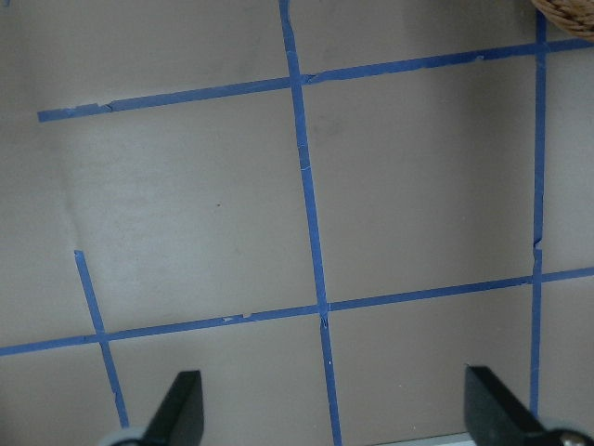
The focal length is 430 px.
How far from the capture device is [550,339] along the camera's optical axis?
49.2 centimetres

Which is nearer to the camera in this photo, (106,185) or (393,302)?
(106,185)

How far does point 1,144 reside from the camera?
41.7cm

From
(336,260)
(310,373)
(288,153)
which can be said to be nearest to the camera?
(288,153)

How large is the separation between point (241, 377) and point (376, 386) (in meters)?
0.156

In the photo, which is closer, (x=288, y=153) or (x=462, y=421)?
(x=288, y=153)

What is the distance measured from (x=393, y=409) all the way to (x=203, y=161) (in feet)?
1.177

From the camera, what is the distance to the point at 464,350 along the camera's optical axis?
49.2 cm

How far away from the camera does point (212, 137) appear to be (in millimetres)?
420

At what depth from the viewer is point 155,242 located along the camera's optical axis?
44.7 centimetres

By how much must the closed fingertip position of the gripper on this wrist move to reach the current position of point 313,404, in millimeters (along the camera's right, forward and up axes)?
(5, 346, -155)

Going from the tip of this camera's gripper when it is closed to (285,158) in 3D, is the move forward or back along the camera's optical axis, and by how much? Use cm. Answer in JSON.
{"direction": "forward", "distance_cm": 26.8}

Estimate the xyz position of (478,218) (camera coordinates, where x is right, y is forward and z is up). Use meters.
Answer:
(0.187, 0.451, 0.004)

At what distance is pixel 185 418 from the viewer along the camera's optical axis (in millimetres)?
124

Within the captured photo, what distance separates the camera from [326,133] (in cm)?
42.2

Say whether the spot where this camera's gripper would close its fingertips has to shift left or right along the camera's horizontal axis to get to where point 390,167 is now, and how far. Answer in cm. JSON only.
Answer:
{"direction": "right", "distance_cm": 8.0}

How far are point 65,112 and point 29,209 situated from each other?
0.107 metres

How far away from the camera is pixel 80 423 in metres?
0.504

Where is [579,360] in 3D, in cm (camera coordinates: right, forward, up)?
(32.7, 50.0, -16.0)

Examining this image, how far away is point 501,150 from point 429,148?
73mm

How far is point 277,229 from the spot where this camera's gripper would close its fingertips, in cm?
29.4

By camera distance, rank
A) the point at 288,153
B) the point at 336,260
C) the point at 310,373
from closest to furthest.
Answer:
the point at 288,153, the point at 336,260, the point at 310,373

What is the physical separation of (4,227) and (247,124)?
271 millimetres

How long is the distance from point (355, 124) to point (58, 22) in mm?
287

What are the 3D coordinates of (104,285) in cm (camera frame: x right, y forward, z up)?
(-20.7, 45.9, -6.7)

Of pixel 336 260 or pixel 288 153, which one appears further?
pixel 336 260

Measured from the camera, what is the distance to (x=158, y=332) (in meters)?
0.475
